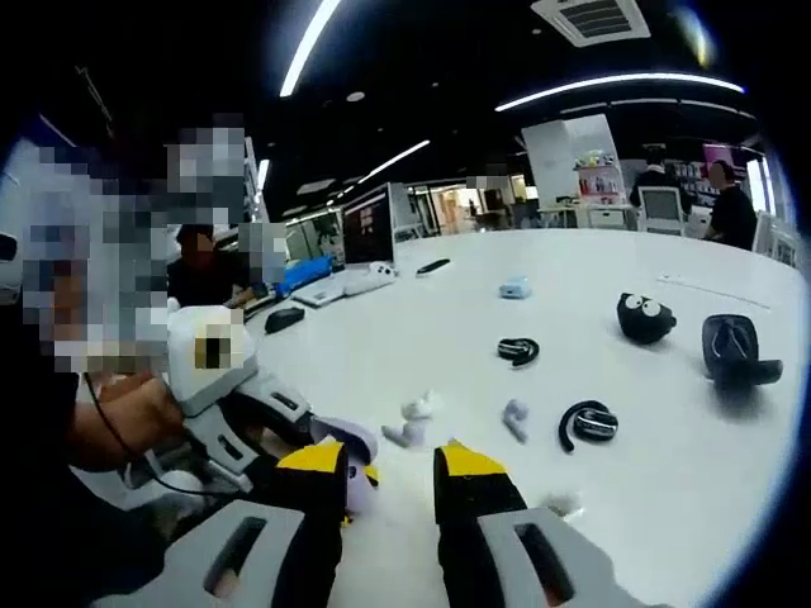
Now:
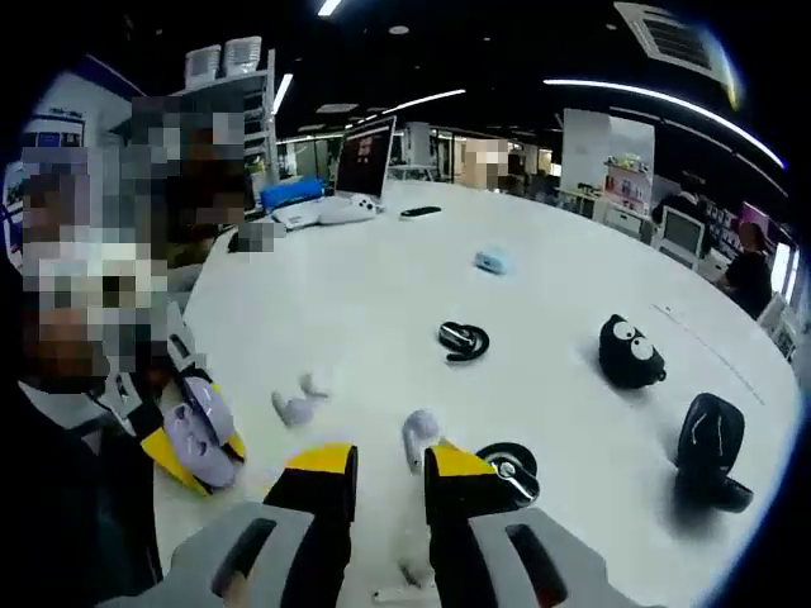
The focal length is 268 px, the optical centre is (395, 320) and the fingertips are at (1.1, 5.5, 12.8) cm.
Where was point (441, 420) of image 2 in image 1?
[528, 404]
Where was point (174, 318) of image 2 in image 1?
[268, 381]
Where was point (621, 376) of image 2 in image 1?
[644, 335]
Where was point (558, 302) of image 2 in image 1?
[577, 302]
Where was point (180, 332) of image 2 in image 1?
[281, 390]
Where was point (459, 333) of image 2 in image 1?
[514, 345]
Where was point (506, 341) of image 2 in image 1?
[550, 342]
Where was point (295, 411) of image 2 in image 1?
[411, 433]
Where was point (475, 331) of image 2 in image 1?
[525, 340]
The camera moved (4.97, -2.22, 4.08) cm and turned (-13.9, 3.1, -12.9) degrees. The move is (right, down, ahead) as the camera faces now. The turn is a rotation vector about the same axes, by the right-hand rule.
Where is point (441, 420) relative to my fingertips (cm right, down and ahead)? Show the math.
Same point in image 1: (528, 404)
Lens distortion: too large to triangulate
Depth by eye ~ 15.2 cm
Right of the camera ~ 2.8 cm
Down from the camera ~ 6.0 cm
Offset = (right, down, depth) - fingertips = (2.8, 6.0, 15.2) - (1.1, 5.5, 12.8) = (1.7, 0.5, 2.4) cm
Is that point where the fingertips would close? no
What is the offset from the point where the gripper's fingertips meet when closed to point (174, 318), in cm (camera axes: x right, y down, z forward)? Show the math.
Same point in image 1: (268, 381)
Lens distortion: too large to triangulate
Depth by eye ~ 14.6 cm
Right of the camera ~ -16.1 cm
Down from the camera ~ -0.2 cm
Offset = (right, down, depth) - fingertips = (-16.1, -0.2, 14.6) - (1.1, 5.5, 12.8) = (-17.2, -5.7, 1.8) cm
Is that point where the fingertips would close? no
